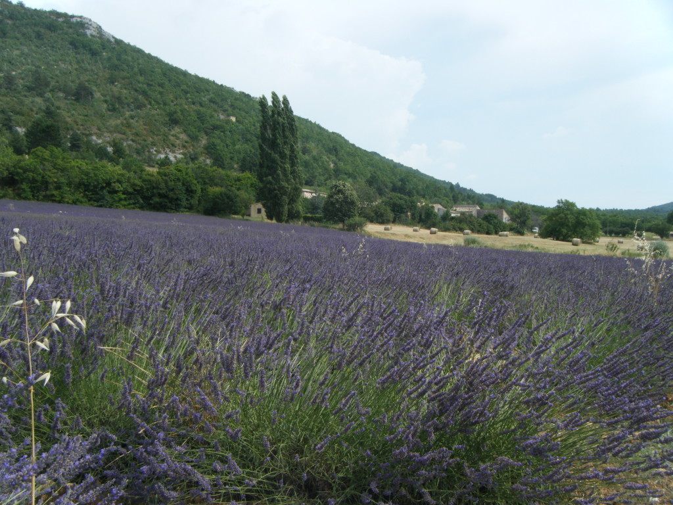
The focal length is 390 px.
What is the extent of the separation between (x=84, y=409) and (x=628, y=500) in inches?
73.5

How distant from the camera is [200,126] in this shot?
63875mm

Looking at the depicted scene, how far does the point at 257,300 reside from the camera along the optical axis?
7.22 feet

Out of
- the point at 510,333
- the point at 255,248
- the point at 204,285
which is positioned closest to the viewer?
the point at 510,333

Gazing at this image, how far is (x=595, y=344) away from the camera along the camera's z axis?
2.52 meters

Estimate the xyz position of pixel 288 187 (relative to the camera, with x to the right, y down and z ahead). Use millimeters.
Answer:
(-3492, -4727, 27984)

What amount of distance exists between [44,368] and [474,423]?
1538mm

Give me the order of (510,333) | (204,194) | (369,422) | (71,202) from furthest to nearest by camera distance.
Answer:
(204,194), (71,202), (510,333), (369,422)

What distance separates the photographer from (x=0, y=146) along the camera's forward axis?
31.1 metres

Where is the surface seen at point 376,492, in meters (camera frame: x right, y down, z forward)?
(0.13, 0.80, 1.29)

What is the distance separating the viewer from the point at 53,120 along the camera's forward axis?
144 ft

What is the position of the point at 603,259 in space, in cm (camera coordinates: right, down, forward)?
(600, 16, 871)

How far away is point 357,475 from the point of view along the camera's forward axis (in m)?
1.36

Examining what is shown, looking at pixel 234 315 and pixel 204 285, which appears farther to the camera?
pixel 204 285

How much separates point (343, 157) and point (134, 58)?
4279cm

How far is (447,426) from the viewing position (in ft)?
4.38

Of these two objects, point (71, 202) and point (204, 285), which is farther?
point (71, 202)

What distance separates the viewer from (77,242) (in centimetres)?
365

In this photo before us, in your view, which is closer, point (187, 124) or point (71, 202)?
point (71, 202)

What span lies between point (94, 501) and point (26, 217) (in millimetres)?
8598

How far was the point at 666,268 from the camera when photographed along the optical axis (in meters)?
6.95

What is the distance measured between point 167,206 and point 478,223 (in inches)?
1588

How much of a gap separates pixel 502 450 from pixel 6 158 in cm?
3267
